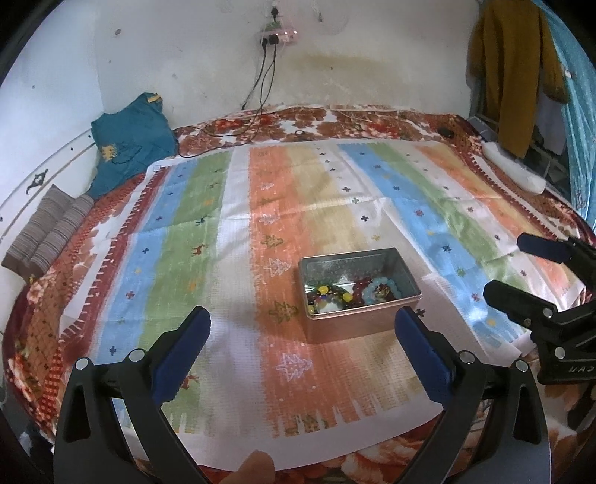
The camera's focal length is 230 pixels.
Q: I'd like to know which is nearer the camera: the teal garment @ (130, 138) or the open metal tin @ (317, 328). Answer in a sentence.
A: Out of the teal garment @ (130, 138) and the open metal tin @ (317, 328), closest to the camera is the open metal tin.
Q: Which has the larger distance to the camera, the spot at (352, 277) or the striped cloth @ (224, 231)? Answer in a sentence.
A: Measured from the camera, the farther of the spot at (352, 277) and the striped cloth @ (224, 231) is the striped cloth @ (224, 231).
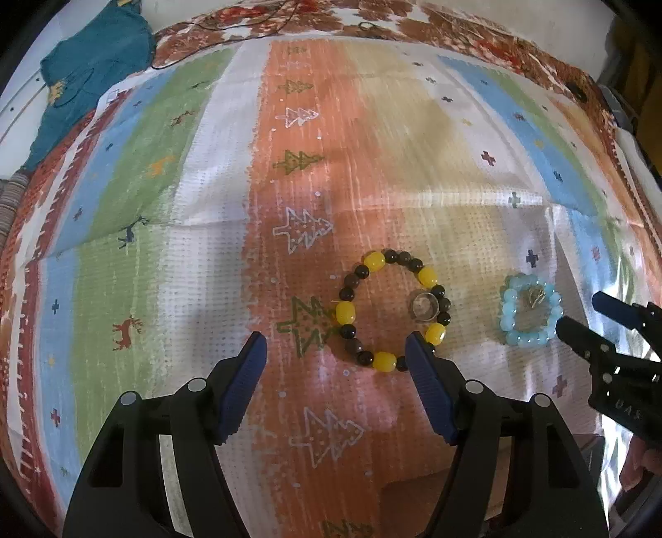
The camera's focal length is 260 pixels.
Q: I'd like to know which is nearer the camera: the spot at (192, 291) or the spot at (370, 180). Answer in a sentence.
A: Out of the spot at (192, 291) and the spot at (370, 180), closest to the camera is the spot at (192, 291).
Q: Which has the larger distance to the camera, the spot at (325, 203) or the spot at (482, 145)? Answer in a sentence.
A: Measured from the camera, the farther of the spot at (325, 203) and the spot at (482, 145) is the spot at (482, 145).
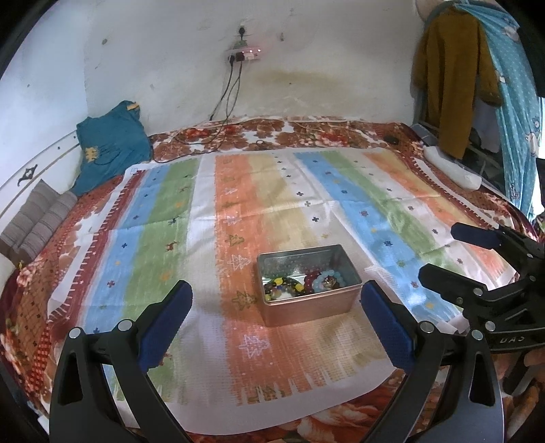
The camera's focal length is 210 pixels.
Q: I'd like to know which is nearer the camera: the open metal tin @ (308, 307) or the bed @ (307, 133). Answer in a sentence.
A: Out of the open metal tin @ (308, 307) and the bed @ (307, 133), closest to the camera is the open metal tin.
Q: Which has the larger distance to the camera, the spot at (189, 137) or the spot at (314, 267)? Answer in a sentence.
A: Measured from the camera, the farther of the spot at (189, 137) and the spot at (314, 267) is the spot at (189, 137).
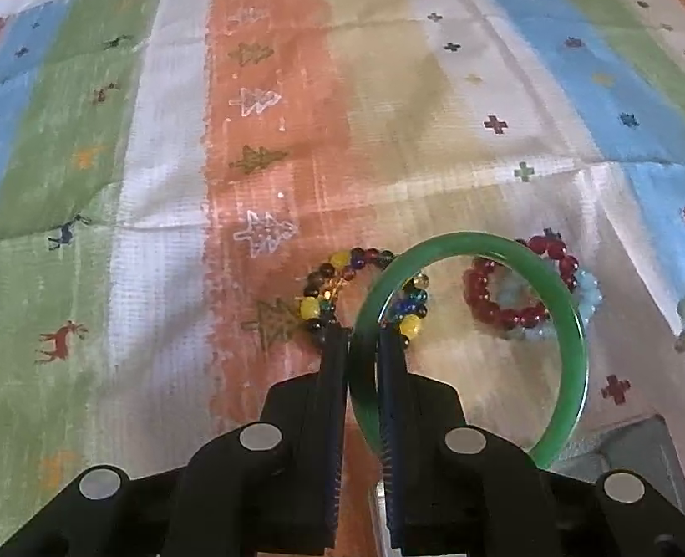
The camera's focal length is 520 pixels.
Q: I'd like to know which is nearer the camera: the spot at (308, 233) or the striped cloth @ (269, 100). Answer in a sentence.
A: Out of the spot at (308, 233) and the striped cloth @ (269, 100), closest to the camera is the spot at (308, 233).
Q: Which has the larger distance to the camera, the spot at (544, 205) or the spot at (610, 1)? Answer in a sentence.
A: Measured from the camera, the farther of the spot at (544, 205) and the spot at (610, 1) is the spot at (610, 1).
